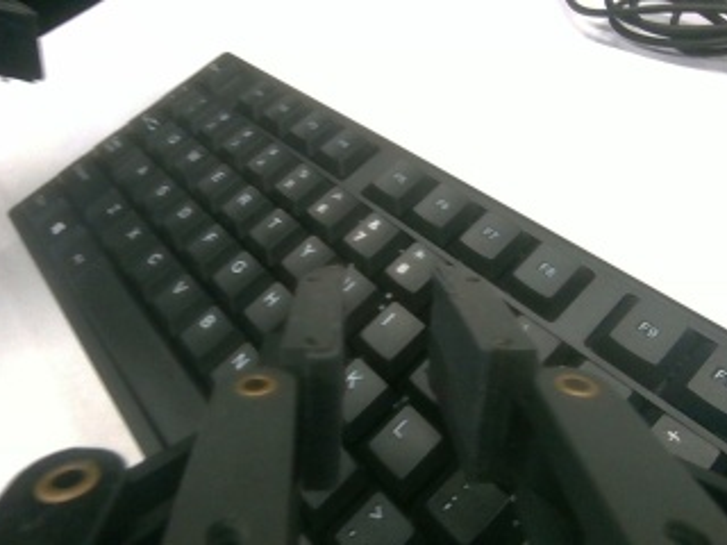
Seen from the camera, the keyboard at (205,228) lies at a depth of 0.17 metres.
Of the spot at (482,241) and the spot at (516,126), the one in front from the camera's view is the spot at (482,241).
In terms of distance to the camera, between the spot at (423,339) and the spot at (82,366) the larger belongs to the spot at (82,366).
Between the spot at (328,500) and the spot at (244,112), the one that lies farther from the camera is the spot at (244,112).
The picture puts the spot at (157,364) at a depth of 0.15 metres.
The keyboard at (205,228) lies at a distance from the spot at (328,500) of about 0.10 metres.
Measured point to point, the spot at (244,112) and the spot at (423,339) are 0.14 metres apart.
